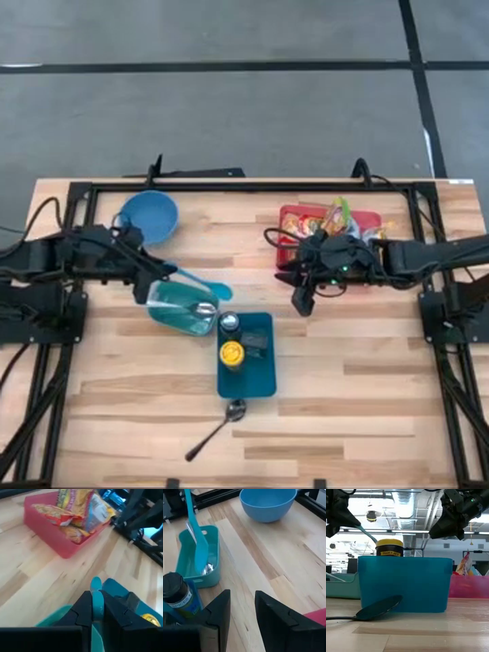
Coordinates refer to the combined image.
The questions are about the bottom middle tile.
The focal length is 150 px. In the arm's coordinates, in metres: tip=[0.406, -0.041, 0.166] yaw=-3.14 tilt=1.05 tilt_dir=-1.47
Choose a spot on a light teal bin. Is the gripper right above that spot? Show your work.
Light teal bin: at (185, 538)
Where the gripper would land: (253, 647)
Offset right in the image ≈ -0.148 m
Offset up in the image ≈ 0.247 m
Image right, in the arm's axes = (cos(yaw), sin(yaw)) = (cos(-3.14), sin(-3.14)) = (-1.000, -0.002)
Image up, in the arm's axes = (-sin(yaw), cos(yaw)) = (0.002, -1.000)
Move = offset right * image right + offset up * image up = -0.148 * (-1.000, -0.002) + 0.247 * (0.002, -1.000) = (0.148, -0.247) m
Goal = tip + move = (0.406, -0.041) + (0.148, -0.247) = (0.554, -0.288) m
Distance to move = sqrt(0.148^2 + (-0.247)^2) = 0.288 m
Lined up (within 0.02 m)? 0.288 >= 0.02, so no
